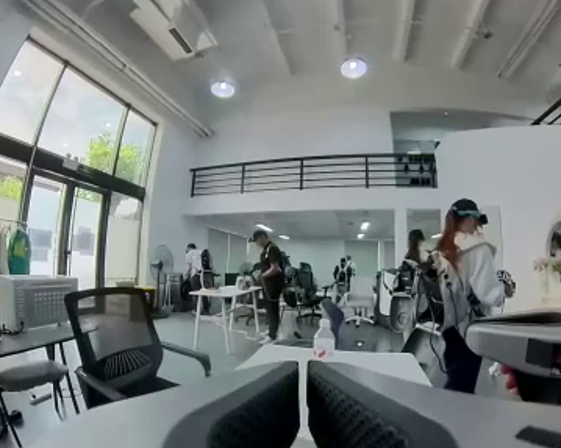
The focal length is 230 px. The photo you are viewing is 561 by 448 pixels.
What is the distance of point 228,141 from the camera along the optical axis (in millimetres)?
6762

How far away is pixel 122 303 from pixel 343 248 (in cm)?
685.9

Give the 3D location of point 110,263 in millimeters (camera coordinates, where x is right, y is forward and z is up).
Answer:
(-3710, 4575, -786)

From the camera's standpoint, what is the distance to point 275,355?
970 millimetres

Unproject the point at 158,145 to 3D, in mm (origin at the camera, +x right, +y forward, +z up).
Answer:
(-3089, 5641, 1998)

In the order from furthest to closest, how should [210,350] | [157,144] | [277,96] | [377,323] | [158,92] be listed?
[277,96], [157,144], [158,92], [377,323], [210,350]

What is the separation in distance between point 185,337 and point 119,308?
9.009ft

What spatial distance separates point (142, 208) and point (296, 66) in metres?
5.60

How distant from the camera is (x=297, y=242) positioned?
7.90m

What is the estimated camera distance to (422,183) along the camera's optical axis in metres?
5.55

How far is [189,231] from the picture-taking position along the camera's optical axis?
6.79 m

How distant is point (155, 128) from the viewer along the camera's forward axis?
575.6cm

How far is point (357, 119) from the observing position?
591.0 cm

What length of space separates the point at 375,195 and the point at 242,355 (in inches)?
177.44

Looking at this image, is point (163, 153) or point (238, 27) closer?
point (238, 27)

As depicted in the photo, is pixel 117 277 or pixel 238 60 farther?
pixel 238 60

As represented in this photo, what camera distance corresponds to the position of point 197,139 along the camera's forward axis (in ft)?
23.19

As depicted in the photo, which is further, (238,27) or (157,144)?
(157,144)

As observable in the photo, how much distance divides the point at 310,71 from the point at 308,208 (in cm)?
411.5

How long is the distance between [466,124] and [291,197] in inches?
223.60

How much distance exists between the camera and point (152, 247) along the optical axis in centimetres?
543.3

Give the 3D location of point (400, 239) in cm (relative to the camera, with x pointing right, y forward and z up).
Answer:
(279.4, 509.3, -33.8)

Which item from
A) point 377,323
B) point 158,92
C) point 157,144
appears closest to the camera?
point 377,323
